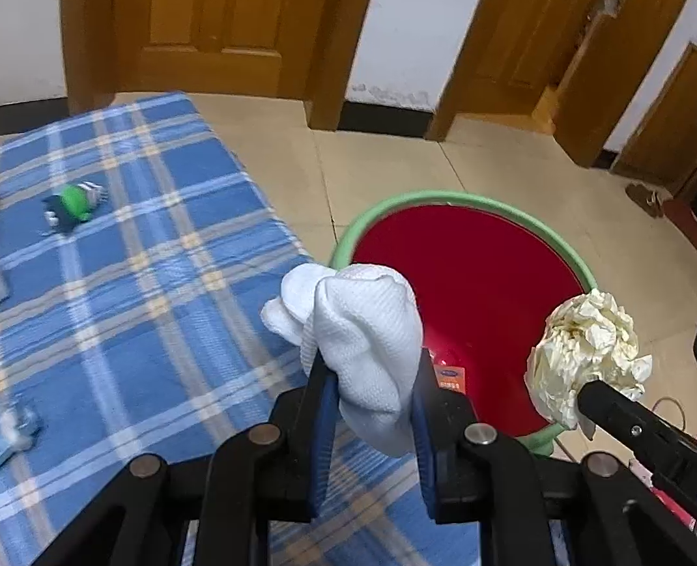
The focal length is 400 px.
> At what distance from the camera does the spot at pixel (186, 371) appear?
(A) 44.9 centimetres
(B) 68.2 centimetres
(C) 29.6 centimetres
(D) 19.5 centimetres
(D) 19.5 centimetres
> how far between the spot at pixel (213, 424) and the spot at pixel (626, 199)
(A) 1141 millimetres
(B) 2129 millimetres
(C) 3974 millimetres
(B) 2129 millimetres
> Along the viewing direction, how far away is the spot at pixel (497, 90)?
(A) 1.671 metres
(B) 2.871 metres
(A) 1.671 metres
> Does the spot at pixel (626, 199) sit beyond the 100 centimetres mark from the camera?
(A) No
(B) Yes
(B) Yes
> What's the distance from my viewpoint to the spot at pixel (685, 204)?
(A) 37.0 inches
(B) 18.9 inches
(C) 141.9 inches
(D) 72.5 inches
(D) 72.5 inches
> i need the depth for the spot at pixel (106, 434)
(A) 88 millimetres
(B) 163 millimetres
(B) 163 millimetres
